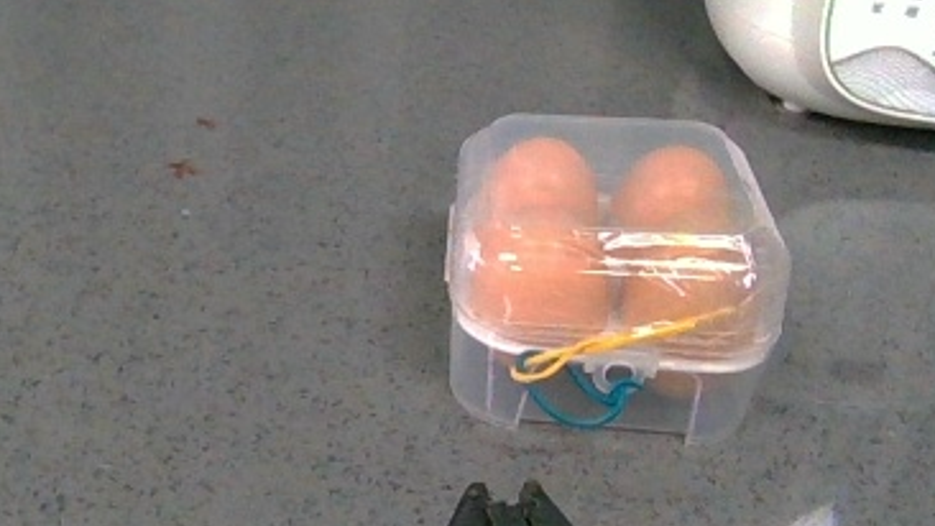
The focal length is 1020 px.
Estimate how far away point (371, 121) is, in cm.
49.9
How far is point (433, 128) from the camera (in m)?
0.50
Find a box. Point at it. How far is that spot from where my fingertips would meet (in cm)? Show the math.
Where the fingertips would meet: pixel (485, 521), depth: about 10.2 cm
Box: pixel (616, 264), depth: about 29.9 cm
Forward = object depth - fingertip depth = 29.9 - 10.2 = 19.7 cm
Right of the fingertips: about 5.6 cm
Down from the fingertips: about -3.4 cm
Distance = sqrt(forward^2 + right^2 + down^2) = sqrt(19.7^2 + 5.6^2 + (-3.4)^2) = 20.8 cm
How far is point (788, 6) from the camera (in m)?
0.48
